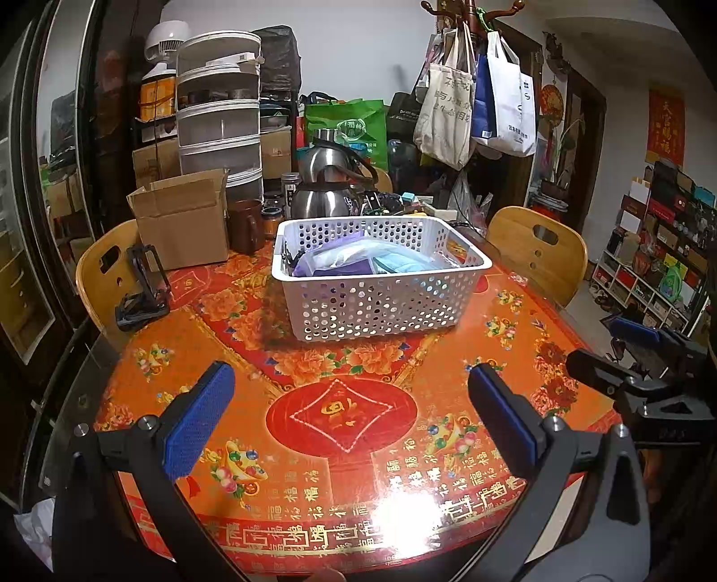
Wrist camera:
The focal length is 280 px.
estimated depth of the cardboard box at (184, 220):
505 millimeters.
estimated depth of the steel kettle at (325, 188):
590 millimeters.
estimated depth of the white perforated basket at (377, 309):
358 millimeters.
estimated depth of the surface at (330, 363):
368 millimeters.
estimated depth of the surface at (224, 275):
545 millimeters.
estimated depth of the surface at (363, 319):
367 millimeters.
